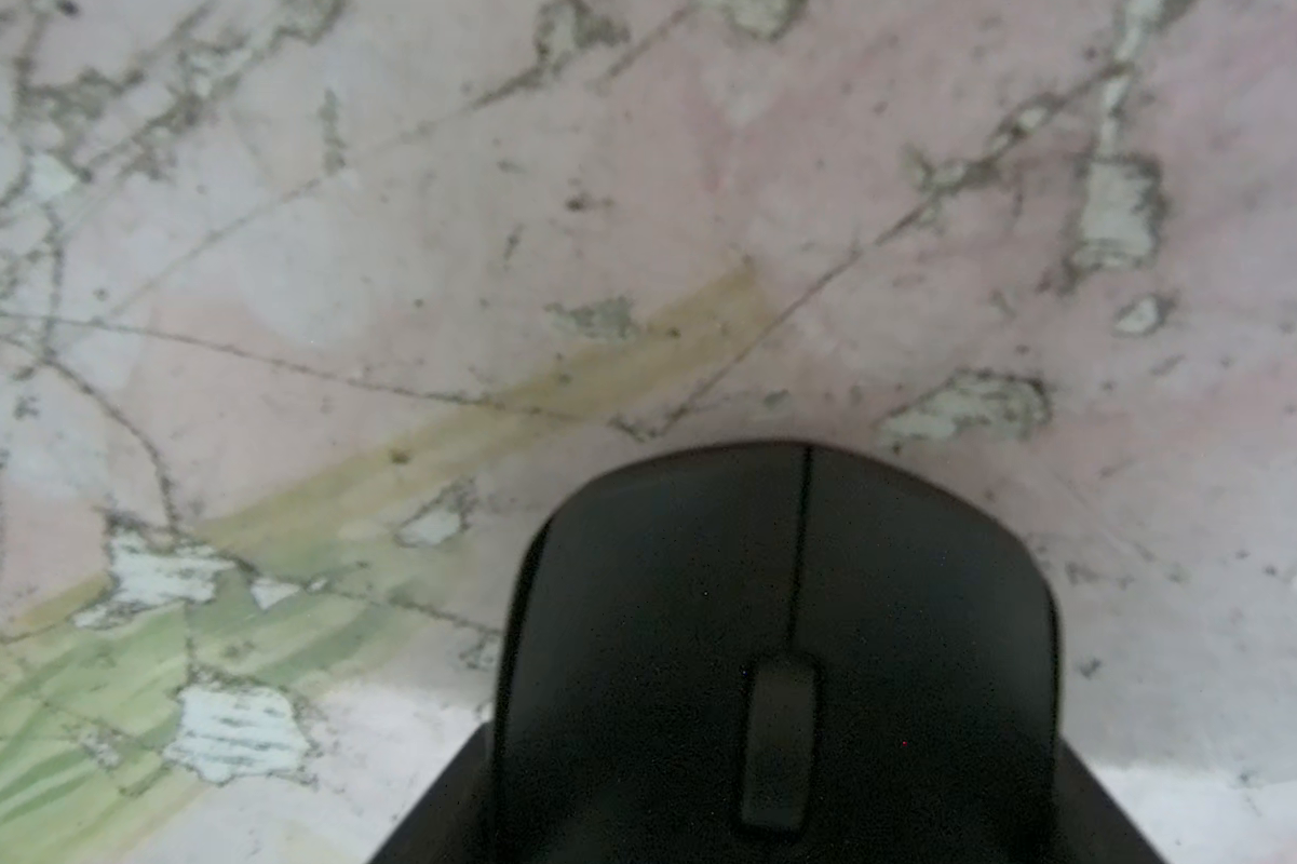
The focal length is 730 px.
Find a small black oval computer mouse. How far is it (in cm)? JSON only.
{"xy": [716, 748], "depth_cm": 7.3}
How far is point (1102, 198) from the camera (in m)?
0.068
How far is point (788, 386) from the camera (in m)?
0.079
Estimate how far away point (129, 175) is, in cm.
7.6
